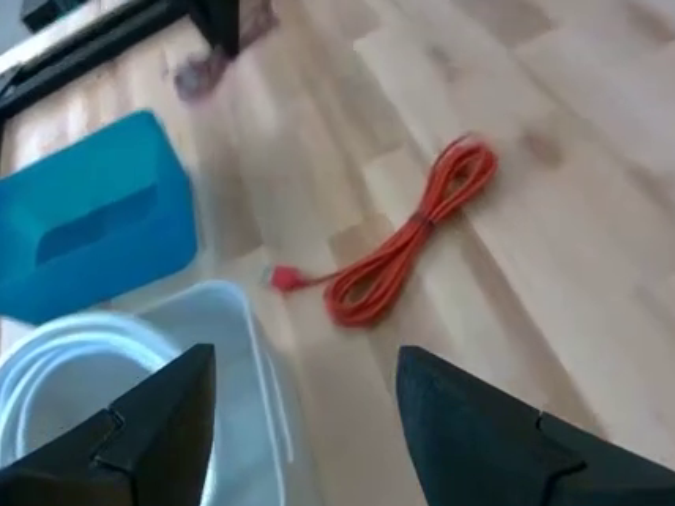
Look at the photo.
1. The white bin at (235, 412) — how far ahead of the fingertips along the approach axis?
About 184 mm.
2. How far to the left or right of where the gripper is pointing is the white bin at (235, 412)?
32 mm left.
3. vertical distance from gripper axis to the white bin at (235, 412) (gripper frame)?
131 mm down.
